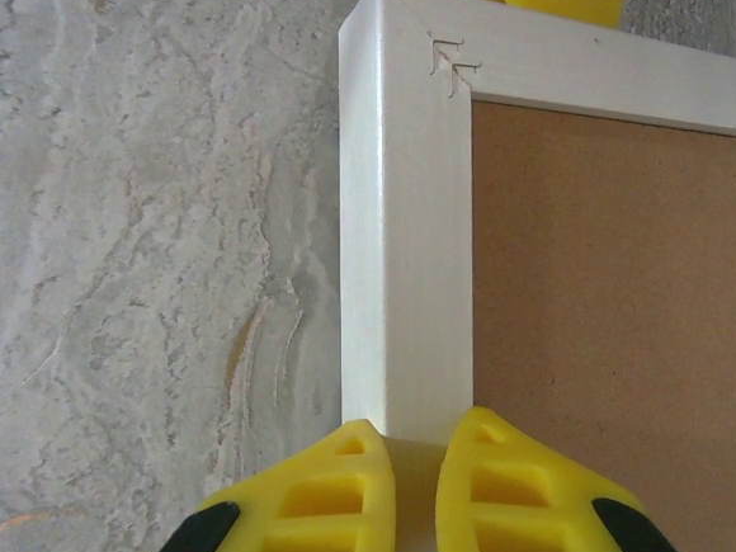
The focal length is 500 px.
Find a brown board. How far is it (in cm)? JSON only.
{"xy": [644, 253], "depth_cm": 12.5}
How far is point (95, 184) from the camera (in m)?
0.108
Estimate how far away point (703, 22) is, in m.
0.177
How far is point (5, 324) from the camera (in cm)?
10.3
